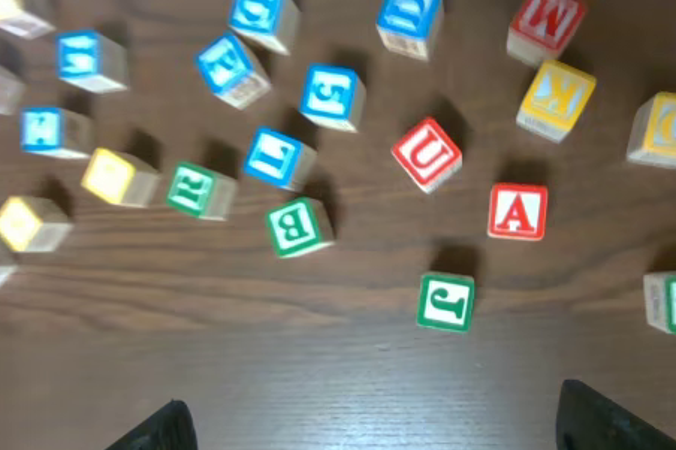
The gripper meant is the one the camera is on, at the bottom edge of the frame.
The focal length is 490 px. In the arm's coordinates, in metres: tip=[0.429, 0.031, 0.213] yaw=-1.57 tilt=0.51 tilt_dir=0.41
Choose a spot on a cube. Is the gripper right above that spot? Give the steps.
Cube: at (447, 292)
Where the gripper would land: (433, 326)
Gap right in the image ≈ 0.008 m
Gap up in the image ≈ 0.020 m
Image right, in the arm's axes = (cos(yaw), sin(yaw)) = (cos(-1.57), sin(-1.57)) = (0.001, -1.000)
Image up, in the arm's axes = (-sin(yaw), cos(yaw)) = (1.000, 0.001)
Move = gap right × image right + gap up × image up = 0.008 × (0.001, -1.000) + 0.020 × (1.000, 0.001) = (0.020, -0.008) m
Goal = tip + move = (0.429, 0.031) + (0.020, -0.008) = (0.449, 0.023) m
Distance to move = √(0.020² + (-0.008)²) = 0.022 m
Lined up (within 0.02 m)? 0.022 ≥ 0.02, so no
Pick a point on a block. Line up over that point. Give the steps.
Block: at (673, 124)
Where the gripper would land: (433, 326)
Gap right in the image ≈ 0.124 m
Gap up in the image ≈ 0.109 m
Image right, in the arm's axes = (cos(yaw), sin(yaw)) = (cos(-1.57), sin(-1.57)) = (0.001, -1.000)
Image up, in the arm's axes = (-sin(yaw), cos(yaw)) = (1.000, 0.001)
Move = gap right × image right + gap up × image up = 0.124 × (0.001, -1.000) + 0.109 × (1.000, 0.001) = (0.109, -0.124) m
Goal = tip + move = (0.429, 0.031) + (0.109, -0.124) = (0.538, -0.093) m
Distance to move = √(0.109² + (-0.124)²) = 0.165 m
Lined up to begin with (within 0.02 m)? 0.165 ≥ 0.02, so no
